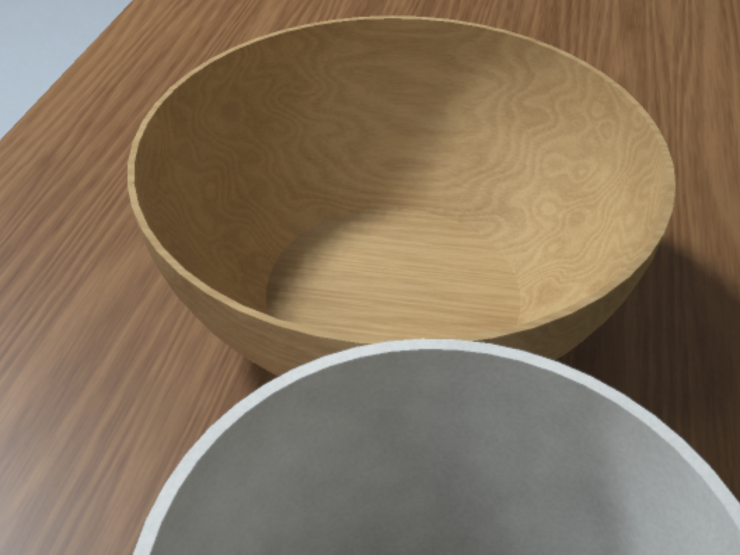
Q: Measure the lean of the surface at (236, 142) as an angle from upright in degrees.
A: about 28 degrees
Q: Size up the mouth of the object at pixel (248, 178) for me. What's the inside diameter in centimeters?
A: about 13.8 cm
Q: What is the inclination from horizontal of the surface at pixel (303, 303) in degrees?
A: about 0 degrees
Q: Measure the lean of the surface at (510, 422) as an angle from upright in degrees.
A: about 0 degrees
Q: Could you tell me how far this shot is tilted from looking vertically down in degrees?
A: about 45 degrees
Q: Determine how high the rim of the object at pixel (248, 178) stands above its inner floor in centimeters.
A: about 5.5 cm
